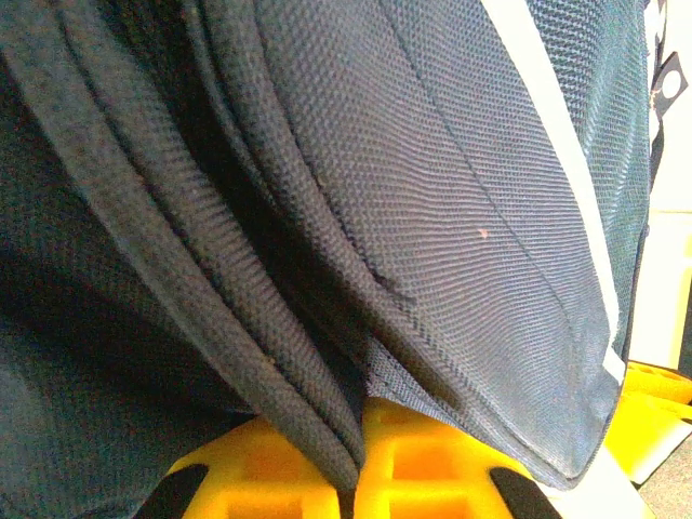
How far away from the viewer does the spot at pixel (648, 281) sit?
Answer:
Looks like 743 mm.
What is the depth value of the spot at pixel (548, 279)?
Answer:
Its depth is about 132 mm.
What is the Euclidean distance between the spot at pixel (474, 457) and the spot at pixel (648, 281)?
Answer:
Somewhere around 850 mm.
So how far away from us is the spot at pixel (362, 149) in this picture?
Answer:
Approximately 73 mm.
How far does the camera sit from the spot at pixel (474, 457)?
Answer:
It's 66 mm away.
Tell me how far into the scene the spot at pixel (297, 297) sits, measured from the camera.
Answer:
Somewhere near 77 mm.
